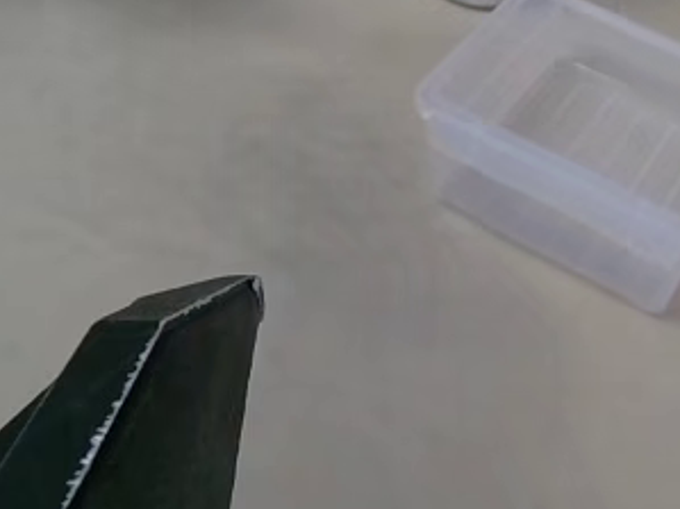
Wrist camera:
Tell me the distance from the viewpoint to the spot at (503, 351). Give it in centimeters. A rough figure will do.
26 cm

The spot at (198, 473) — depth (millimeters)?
84 mm

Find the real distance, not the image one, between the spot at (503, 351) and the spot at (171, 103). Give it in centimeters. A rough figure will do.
15 cm

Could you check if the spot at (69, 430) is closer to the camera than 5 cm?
no

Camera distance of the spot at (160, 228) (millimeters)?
295 mm

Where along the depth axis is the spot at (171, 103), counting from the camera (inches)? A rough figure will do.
13 in

